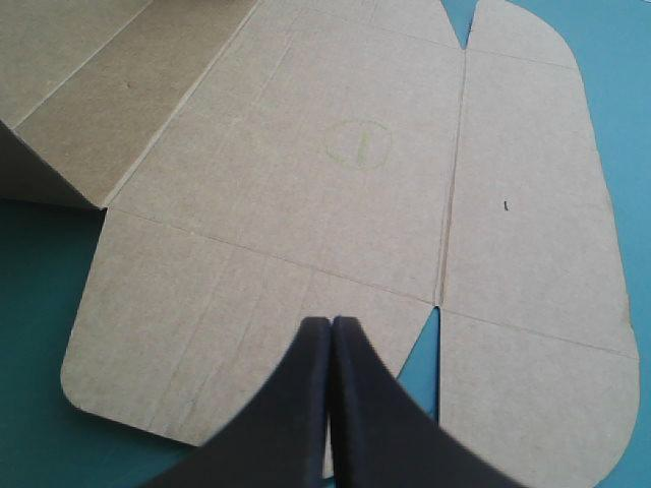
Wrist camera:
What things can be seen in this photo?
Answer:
A cardboard sheet with flaps and dark gripper fingers
So how far away from us is the point seen at [305, 174] in this picture? (Unit: centimetres)
Answer:
About 31.3 centimetres
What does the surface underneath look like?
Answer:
A plain blue-green surface
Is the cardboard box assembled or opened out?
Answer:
Mostly opened out flat
Figure out whether the spot at pixel [336, 162] or the spot at pixel [320, 43] is nearer the camera.
Answer:
The spot at pixel [336, 162]
